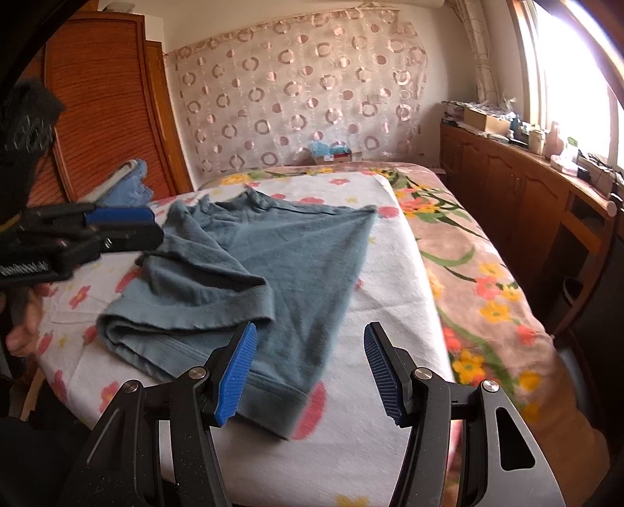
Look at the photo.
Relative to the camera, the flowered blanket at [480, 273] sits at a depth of 2 ft.
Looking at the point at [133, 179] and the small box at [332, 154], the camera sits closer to the point at [133, 179].
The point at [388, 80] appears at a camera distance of 5 ft.
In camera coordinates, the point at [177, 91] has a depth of 6 ft.
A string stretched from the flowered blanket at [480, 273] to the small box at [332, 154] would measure 5 ft.
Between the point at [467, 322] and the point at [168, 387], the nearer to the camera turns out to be the point at [168, 387].
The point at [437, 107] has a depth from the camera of 6 ft.
